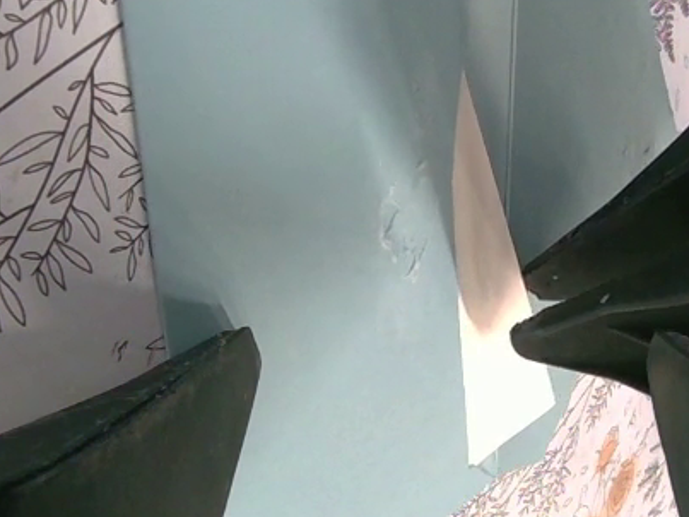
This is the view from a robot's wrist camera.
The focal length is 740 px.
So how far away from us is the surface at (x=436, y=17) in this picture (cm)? 17.4cm.
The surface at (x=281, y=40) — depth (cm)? Maybe 14.7cm.
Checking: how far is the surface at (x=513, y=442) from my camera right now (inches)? The depth is 10.0in.
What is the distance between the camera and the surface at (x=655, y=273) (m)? Roughly 0.157m.
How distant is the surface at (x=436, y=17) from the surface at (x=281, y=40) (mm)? Roughly 46mm.
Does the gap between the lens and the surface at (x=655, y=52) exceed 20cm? yes
